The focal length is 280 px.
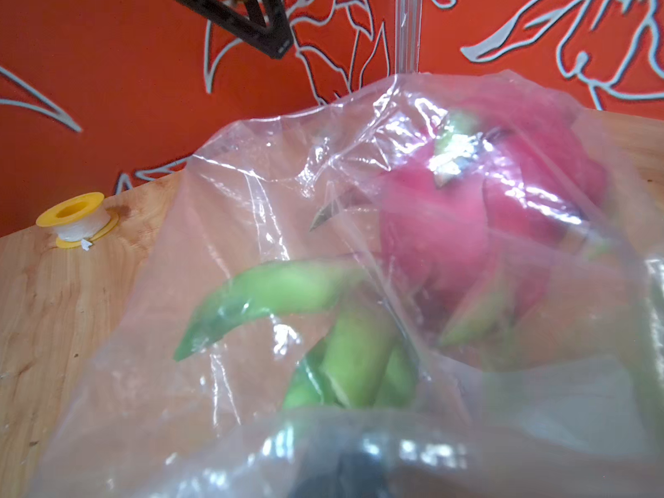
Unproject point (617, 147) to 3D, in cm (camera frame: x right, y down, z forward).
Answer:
(30.5, -10.1, 28.5)

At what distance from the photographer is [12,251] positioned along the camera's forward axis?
29.7 cm

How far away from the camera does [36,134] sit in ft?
1.09

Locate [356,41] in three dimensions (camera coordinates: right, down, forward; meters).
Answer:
(0.047, -0.358, 0.506)

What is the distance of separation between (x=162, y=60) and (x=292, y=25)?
20.0 centimetres

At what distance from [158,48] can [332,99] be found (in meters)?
0.28

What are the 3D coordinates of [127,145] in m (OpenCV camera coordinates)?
(-0.276, -0.131, 0.384)

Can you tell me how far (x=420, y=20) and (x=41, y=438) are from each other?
707mm

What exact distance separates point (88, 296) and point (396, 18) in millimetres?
627

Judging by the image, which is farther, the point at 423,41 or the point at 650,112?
the point at 423,41

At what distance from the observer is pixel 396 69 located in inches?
22.88

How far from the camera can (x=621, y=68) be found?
34.3 centimetres

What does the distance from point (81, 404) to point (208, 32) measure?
1.367 ft

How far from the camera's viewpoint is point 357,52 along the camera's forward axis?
0.52 m

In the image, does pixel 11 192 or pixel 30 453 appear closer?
pixel 30 453

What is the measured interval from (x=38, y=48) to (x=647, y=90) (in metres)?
0.71

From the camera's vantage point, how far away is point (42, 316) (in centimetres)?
22.2

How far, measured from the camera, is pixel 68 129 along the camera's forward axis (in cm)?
34.4

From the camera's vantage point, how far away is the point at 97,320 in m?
0.21

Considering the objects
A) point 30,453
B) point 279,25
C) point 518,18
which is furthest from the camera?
point 518,18

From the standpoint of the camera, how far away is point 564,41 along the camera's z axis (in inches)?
14.74

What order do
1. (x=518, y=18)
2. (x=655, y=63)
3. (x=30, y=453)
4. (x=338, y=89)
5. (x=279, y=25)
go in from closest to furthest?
(x=30, y=453) → (x=279, y=25) → (x=655, y=63) → (x=518, y=18) → (x=338, y=89)

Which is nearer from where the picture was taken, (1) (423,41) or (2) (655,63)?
(2) (655,63)
